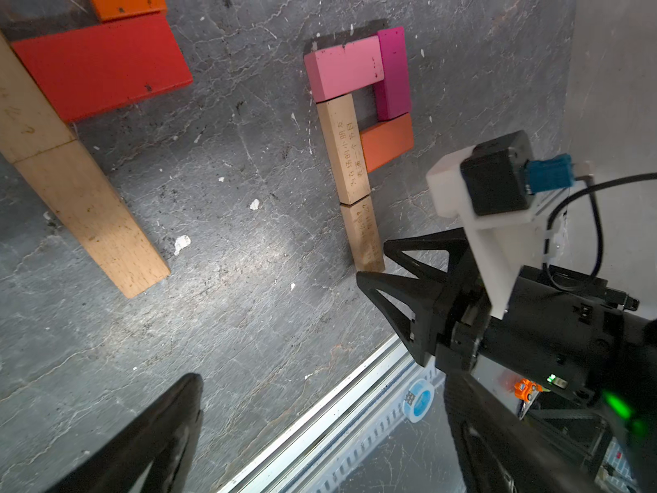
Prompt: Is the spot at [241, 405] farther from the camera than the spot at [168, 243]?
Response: Yes

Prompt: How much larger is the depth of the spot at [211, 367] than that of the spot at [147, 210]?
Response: 0.048 m

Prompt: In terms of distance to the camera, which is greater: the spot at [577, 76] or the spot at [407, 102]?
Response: The spot at [577, 76]

